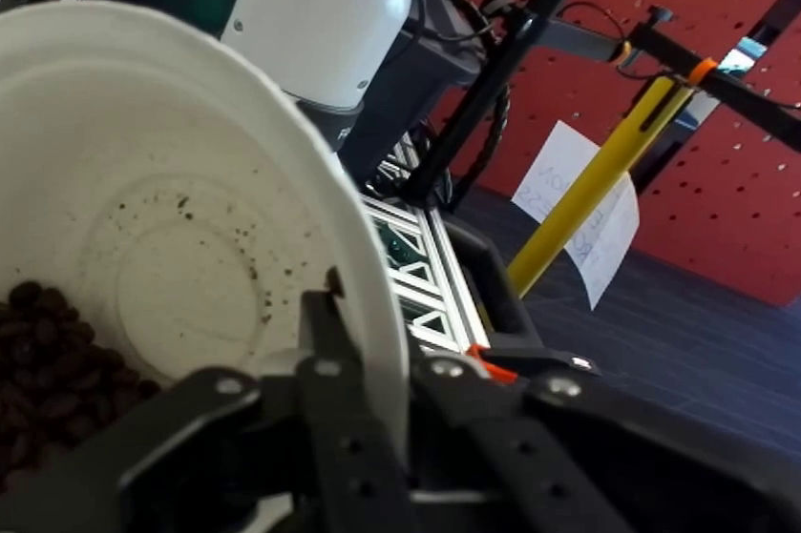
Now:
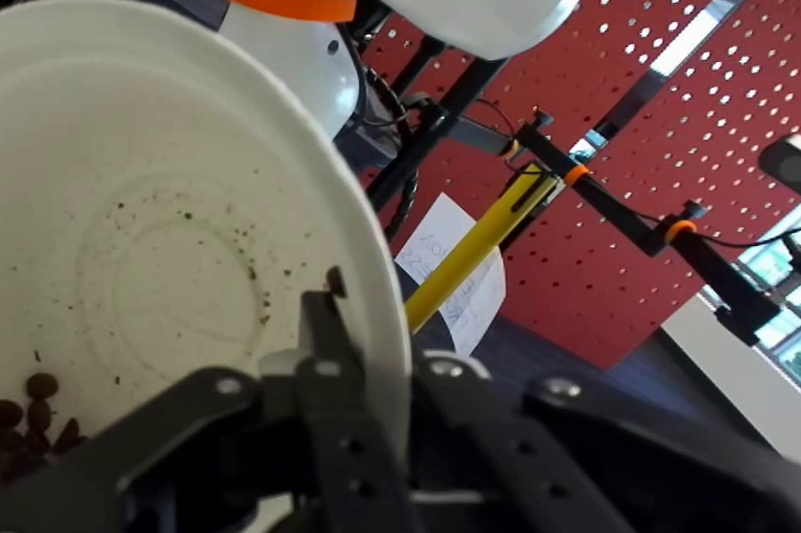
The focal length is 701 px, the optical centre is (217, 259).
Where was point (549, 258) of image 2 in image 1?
[703, 188]
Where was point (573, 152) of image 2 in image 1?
[725, 66]
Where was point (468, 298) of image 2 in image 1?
[597, 233]
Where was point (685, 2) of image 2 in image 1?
out of view
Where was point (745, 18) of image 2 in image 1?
out of view
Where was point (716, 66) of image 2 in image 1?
out of view
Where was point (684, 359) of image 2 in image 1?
out of view
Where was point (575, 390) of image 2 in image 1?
on the gripper
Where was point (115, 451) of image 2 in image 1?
on the gripper
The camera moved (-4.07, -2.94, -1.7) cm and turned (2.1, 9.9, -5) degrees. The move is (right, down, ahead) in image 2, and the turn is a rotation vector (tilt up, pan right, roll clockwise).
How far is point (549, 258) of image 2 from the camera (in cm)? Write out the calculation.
In image 1: (703, 188)
Lens distortion: small
Corrected for the turn = (703, 188) rotated by (-2.1, -9.9, 5) degrees = (544, 253)
Parallax in x = 544 - 549 = -5 px, too small to triangulate
Depth by eye ~ 372.3 cm
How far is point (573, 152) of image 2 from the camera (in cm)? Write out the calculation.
In image 1: (725, 66)
Lens distortion: small
Corrected for the turn = (725, 66) rotated by (-2.1, -9.9, 5) degrees = (568, 146)
Parallax in y = 146 - 152 = -6 px, too small to triangulate
Depth by eye ~ 337.2 cm
